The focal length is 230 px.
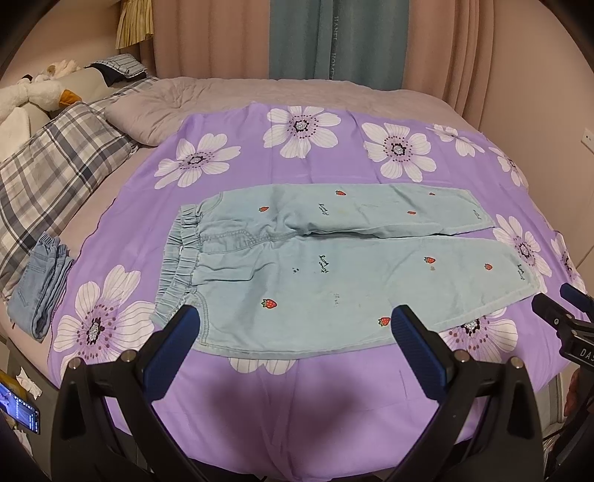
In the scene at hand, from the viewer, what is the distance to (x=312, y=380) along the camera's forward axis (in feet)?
0.724

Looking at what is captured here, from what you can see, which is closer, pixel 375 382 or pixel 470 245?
pixel 375 382

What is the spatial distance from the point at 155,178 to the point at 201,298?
1.354 feet

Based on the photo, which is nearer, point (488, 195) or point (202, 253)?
point (202, 253)

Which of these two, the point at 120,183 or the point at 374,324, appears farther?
the point at 120,183

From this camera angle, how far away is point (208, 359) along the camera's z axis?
0.231 m

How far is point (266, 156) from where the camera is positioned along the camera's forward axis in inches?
22.23

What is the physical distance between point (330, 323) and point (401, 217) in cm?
23.6

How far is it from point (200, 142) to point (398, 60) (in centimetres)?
126.8

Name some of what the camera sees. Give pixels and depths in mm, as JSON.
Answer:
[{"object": "purple flowered sheet", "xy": [260, 389], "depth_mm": 211}, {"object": "pants", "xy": [333, 260], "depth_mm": 336}]

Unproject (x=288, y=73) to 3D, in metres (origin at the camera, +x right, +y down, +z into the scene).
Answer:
(-0.058, -0.988, 1.064)

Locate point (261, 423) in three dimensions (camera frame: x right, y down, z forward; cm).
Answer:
(-3.9, 19.1, 18.3)

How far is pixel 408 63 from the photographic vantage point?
0.949 metres

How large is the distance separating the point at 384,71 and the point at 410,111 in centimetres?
49.9

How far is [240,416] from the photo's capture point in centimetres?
18.6

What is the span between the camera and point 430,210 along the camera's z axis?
0.426 m

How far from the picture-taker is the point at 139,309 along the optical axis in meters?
0.265

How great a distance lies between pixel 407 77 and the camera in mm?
1019
